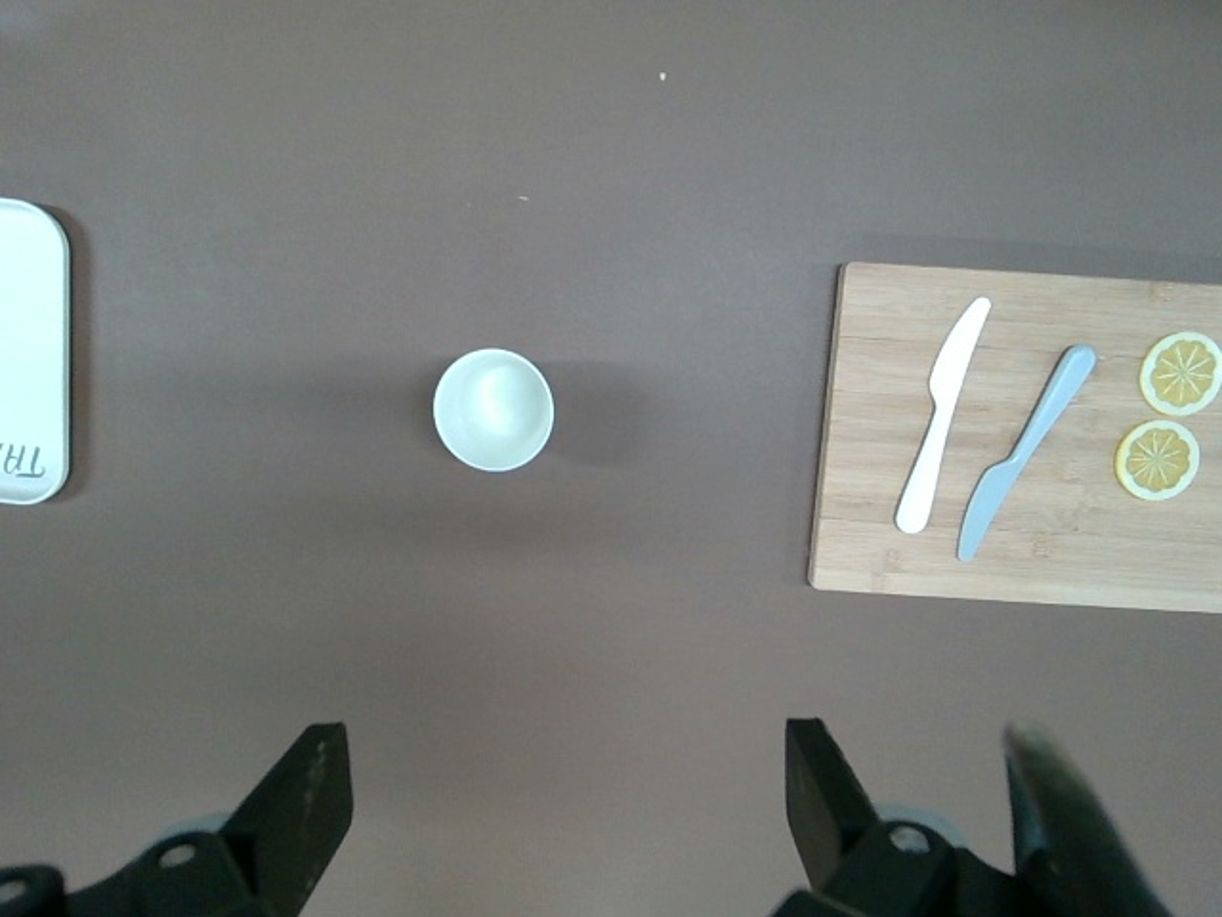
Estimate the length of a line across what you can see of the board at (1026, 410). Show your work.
Actual span ≈ 23.8 cm
Edge pixels: (1014, 600), (1035, 274)
Span in the image = √((1035 − 1014)² + (600 − 274)²) = 327 px
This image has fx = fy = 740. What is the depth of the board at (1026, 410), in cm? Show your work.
Distance = focal length × actual span ÷ span in the image = 740 × 23.8 ÷ 327 = 53.9 cm
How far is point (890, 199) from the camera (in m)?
0.519
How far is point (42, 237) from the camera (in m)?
0.527
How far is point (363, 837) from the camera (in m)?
0.597
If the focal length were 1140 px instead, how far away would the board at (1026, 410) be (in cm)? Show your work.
Distance = focal length × actual span ÷ span in the image = 1140 × 23.8 ÷ 327 = 83.0 cm
